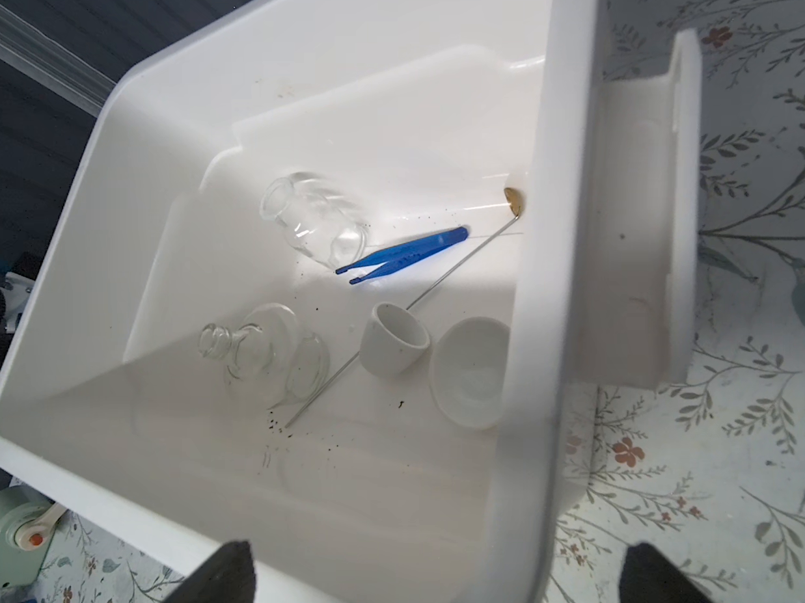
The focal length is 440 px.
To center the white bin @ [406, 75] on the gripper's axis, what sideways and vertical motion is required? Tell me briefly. Adjust 1.3 centimeters to the left and 9.1 centimeters up.
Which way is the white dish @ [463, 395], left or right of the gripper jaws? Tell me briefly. I'm going with right.
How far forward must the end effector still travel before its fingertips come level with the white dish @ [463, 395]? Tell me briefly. 17.9 centimeters more.
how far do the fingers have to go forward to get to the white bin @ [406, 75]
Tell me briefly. Looks like 20.1 centimeters.
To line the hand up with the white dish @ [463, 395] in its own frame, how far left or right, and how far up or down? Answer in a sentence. The gripper should go 2.0 centimeters to the right and 8.8 centimeters down.
